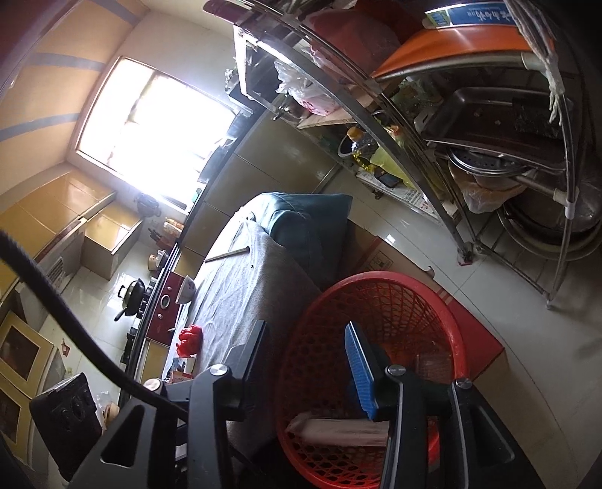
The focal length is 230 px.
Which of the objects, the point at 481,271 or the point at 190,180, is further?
the point at 190,180

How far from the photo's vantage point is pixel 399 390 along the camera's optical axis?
6.9 centimetres

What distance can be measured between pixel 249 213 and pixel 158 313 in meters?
0.930

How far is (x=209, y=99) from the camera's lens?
64.18 inches

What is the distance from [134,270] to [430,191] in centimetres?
238.7

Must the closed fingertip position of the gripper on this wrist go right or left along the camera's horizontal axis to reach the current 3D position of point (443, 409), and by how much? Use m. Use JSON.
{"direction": "right", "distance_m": 0.051}

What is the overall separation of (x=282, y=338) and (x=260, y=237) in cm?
16.1

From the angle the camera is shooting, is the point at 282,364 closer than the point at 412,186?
Yes

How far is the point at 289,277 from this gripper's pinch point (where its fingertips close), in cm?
18.4

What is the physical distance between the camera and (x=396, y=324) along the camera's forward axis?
0.289 metres

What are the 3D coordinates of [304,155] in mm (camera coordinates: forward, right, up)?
(1536, -3, 794)

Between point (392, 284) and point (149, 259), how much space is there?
2.301 meters

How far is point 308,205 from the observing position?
0.467 meters

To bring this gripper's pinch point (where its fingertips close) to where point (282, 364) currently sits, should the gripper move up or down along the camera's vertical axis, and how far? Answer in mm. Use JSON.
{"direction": "down", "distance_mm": 91}

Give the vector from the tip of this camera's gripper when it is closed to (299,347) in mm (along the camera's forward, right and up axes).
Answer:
(169, -9, -74)

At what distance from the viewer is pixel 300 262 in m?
0.353

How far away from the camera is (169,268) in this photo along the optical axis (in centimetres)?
144.1

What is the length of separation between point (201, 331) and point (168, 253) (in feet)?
6.152

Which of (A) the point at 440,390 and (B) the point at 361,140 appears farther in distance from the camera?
(B) the point at 361,140

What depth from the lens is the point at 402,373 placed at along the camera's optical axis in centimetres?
7.6

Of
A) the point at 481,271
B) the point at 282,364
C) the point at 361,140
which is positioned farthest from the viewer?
the point at 361,140

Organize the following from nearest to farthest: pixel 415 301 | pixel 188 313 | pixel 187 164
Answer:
1. pixel 415 301
2. pixel 188 313
3. pixel 187 164

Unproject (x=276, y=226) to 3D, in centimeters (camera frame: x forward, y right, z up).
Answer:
(36.6, -4.6, 6.2)

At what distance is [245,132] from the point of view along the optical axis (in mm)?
1393

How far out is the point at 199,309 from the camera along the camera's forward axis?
2.009 feet

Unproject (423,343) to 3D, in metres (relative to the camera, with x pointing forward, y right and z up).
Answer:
(0.250, 0.148, -0.098)

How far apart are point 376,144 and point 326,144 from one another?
1.372ft
